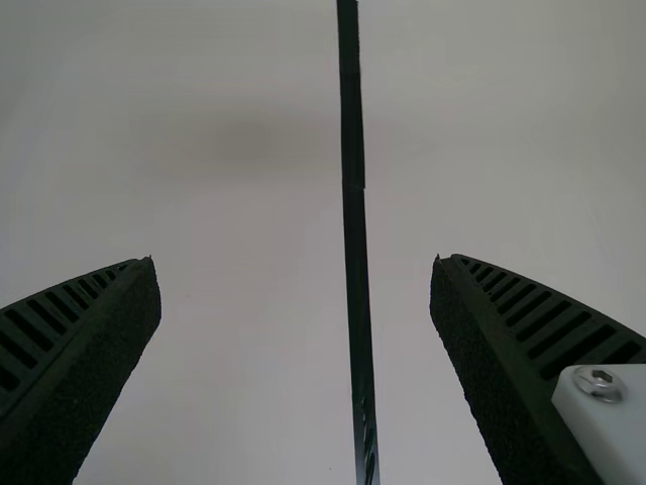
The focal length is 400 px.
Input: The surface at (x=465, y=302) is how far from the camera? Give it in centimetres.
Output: 9.2 centimetres
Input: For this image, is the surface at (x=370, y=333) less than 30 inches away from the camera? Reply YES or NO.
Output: YES
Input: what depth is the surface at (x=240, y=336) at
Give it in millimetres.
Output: 316 millimetres
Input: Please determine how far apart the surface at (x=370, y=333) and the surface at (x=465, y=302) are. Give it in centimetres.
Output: 23.5 centimetres
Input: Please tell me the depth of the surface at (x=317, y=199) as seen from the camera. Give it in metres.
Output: 0.334 metres
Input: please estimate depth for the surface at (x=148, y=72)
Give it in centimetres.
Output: 34.9 centimetres
